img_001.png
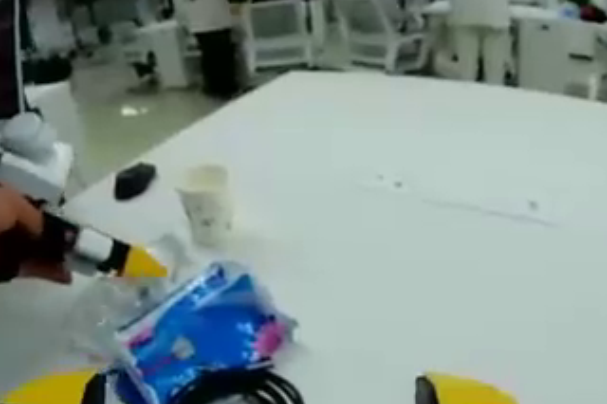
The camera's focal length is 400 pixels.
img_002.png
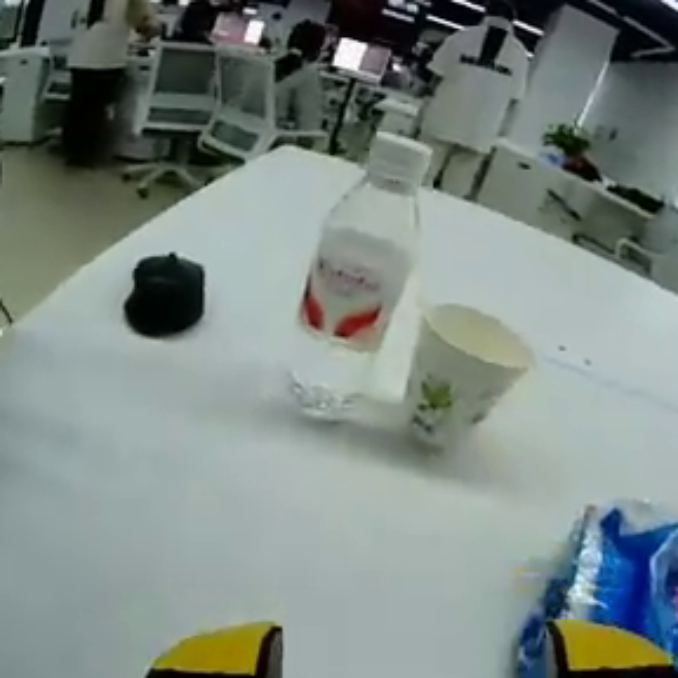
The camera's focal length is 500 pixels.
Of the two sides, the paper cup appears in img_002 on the right.
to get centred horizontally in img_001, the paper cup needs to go right.
